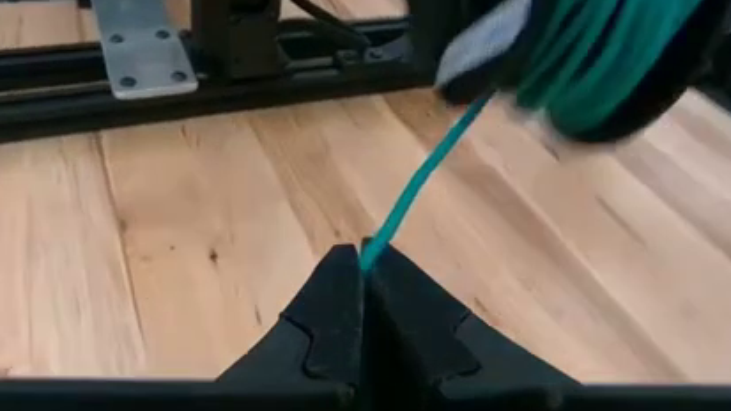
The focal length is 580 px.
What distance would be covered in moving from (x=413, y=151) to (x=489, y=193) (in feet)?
0.176

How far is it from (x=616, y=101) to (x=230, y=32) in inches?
10.32

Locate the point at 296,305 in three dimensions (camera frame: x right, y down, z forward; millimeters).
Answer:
(-9, 13, 77)

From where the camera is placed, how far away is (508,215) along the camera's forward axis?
0.336 m

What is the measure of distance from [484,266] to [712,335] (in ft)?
0.362

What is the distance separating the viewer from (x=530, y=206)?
13.54 inches

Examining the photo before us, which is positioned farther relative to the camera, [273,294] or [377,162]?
[377,162]

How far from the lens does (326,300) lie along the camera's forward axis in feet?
0.259

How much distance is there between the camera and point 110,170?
0.306 metres

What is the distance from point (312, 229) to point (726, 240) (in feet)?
0.785

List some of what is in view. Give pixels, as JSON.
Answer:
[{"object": "teal-green wire", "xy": [420, 181]}]

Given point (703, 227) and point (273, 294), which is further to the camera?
point (703, 227)

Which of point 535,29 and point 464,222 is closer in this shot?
point 535,29

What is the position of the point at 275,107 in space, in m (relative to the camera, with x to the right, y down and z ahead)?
(-0.061, -0.065, 0.375)

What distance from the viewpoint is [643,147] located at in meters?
0.411

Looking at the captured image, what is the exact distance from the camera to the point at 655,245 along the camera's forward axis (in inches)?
13.27

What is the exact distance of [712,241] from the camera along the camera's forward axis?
34.7 cm

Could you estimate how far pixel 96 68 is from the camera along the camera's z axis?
0.356 m
